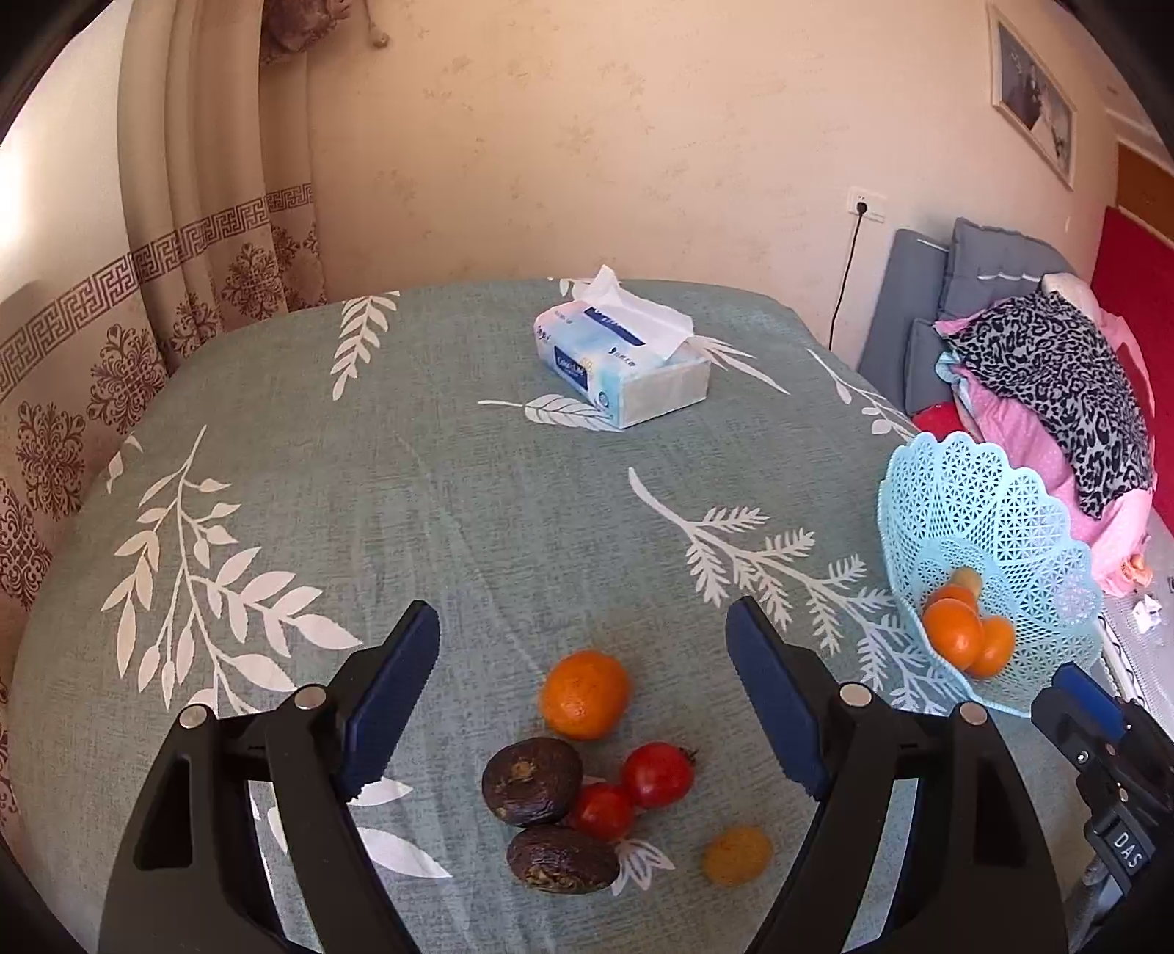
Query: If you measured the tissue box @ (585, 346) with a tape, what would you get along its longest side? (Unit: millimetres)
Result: 144 mm.
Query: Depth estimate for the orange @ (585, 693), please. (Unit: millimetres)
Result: 160 mm.
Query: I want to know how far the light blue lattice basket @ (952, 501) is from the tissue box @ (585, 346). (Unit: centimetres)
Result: 31.1 cm.
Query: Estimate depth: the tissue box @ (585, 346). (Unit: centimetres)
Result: 33.0 cm.
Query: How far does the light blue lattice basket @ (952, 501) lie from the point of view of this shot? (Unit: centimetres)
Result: 25.8 cm.
